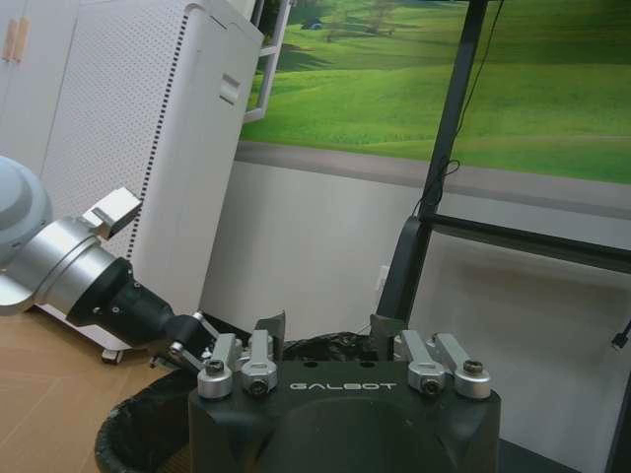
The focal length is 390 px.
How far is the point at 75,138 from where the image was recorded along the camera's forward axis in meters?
1.19

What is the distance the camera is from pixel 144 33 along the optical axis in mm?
1069

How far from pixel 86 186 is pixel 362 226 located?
2.790 feet

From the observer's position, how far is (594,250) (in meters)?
0.71

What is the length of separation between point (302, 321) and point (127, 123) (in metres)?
0.82

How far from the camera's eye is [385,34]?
1.29m

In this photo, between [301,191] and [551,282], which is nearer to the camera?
[551,282]

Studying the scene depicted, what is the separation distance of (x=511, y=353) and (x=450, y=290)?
22.5 cm

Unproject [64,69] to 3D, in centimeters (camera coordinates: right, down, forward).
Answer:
(-84.2, -58.1, 131.3)

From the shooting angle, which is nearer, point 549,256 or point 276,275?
point 549,256

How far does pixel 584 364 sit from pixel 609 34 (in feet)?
2.74

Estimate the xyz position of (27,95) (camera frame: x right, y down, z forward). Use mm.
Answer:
(-1053, -535, 1426)

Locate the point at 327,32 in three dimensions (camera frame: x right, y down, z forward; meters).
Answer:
(0.066, -0.757, 1.404)

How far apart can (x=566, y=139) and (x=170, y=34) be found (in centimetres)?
108.1

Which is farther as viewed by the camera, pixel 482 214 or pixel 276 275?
pixel 276 275

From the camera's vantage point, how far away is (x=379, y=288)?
1.20m

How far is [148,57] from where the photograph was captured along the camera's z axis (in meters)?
1.05

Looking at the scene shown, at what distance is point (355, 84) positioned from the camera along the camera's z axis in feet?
4.35

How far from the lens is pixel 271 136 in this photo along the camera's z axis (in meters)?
1.49

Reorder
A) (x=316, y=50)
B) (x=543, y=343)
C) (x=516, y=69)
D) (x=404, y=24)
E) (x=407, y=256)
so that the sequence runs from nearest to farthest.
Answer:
(x=407, y=256), (x=543, y=343), (x=516, y=69), (x=404, y=24), (x=316, y=50)

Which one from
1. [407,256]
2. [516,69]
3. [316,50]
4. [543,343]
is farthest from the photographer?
[316,50]

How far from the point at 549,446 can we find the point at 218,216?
1.11 meters

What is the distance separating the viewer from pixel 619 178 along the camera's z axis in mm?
936
